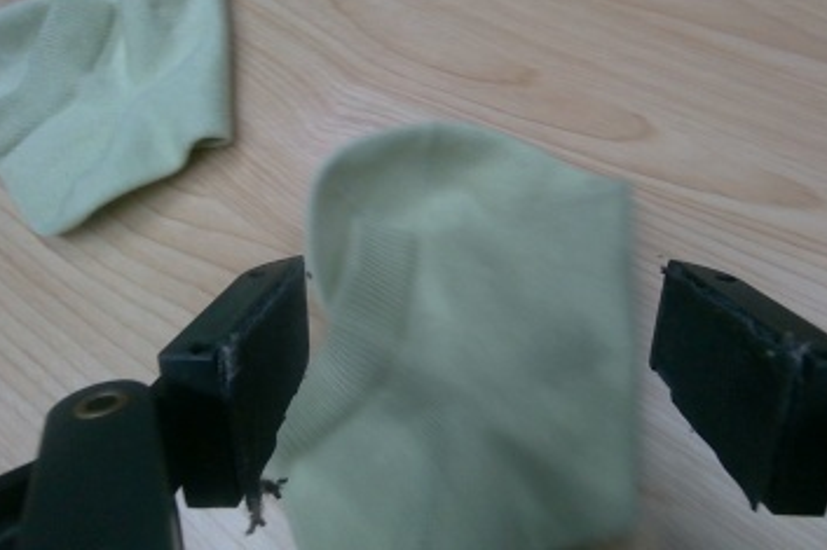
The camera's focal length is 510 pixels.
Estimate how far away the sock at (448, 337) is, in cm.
13.3
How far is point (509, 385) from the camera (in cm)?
12.7
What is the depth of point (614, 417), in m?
0.125
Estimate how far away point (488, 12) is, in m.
0.186
